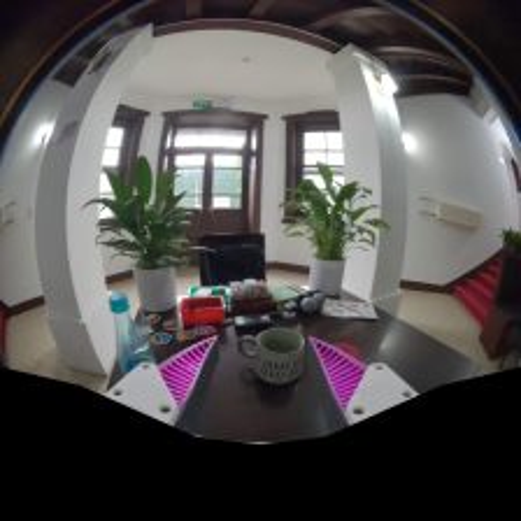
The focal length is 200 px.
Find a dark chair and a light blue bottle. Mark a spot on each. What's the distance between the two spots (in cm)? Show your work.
Dark chair: at (231, 257), depth ≈ 117.8 cm
Light blue bottle: at (122, 331), depth ≈ 22.1 cm
Difference across the image ≈ 11.7 cm
Depth difference = 117.8 − 22.1 = 95.7 cm
Distance = √(difference across the image² + depth difference²) = √(11.7² + 95.7²) = 96.4 cm
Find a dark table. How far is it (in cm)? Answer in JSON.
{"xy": [257, 415], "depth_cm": 26.9}
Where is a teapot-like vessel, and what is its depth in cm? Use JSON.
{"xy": [250, 296], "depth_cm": 72.1}
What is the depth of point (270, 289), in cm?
79.5
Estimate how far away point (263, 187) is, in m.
3.519
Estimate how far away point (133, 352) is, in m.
0.225
